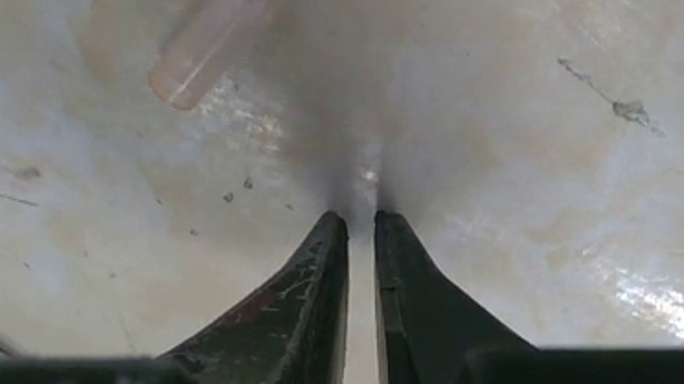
How far does the hand have to reach forward to get level with the small pale translucent pen cap? Use mm. No need to be exact. Reply in plain English. Still 17 mm.
which way to nudge the arm for the small pale translucent pen cap, left or right
Reply in plain English. Easy: left.
